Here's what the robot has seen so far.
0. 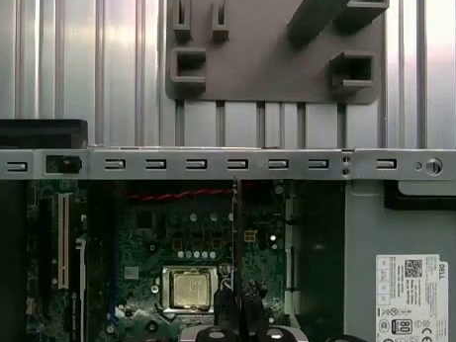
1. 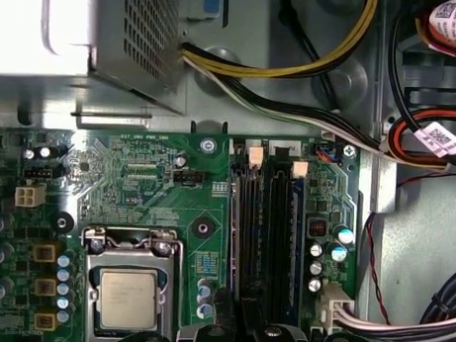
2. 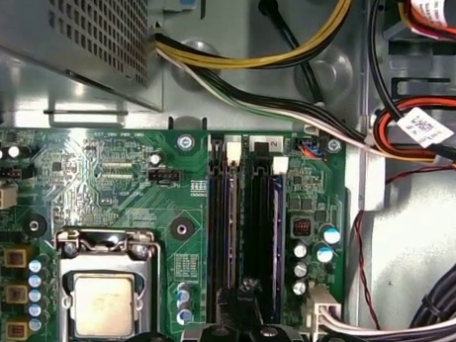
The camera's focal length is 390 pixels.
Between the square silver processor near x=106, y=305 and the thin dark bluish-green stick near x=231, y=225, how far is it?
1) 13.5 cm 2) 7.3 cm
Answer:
2
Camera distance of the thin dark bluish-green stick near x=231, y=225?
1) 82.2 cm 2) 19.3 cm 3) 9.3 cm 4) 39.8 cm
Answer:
2
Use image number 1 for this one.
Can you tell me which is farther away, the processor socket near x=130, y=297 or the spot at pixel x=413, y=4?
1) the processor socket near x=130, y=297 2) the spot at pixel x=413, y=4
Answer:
1
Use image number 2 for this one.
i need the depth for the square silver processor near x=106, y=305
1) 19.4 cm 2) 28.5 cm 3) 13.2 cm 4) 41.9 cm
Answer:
1
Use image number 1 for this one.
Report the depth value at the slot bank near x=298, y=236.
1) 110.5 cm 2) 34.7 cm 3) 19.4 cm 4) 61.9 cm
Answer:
3
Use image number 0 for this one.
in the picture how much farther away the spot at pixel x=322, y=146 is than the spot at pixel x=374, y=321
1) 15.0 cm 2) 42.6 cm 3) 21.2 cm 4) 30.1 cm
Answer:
1
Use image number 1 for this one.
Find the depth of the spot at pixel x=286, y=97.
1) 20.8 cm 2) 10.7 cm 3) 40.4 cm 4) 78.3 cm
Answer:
1
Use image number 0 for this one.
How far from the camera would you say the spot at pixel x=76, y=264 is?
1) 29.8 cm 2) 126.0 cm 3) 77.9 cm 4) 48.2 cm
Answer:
1
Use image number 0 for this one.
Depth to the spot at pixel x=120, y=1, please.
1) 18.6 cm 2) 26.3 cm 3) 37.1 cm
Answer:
3
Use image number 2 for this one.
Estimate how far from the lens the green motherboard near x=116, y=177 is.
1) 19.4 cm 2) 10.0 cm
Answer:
1
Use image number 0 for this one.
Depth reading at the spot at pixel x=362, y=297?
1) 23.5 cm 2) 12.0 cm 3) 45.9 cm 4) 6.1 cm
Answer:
1
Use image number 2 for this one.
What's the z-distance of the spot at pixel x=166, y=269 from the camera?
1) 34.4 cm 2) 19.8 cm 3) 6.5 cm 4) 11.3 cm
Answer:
2
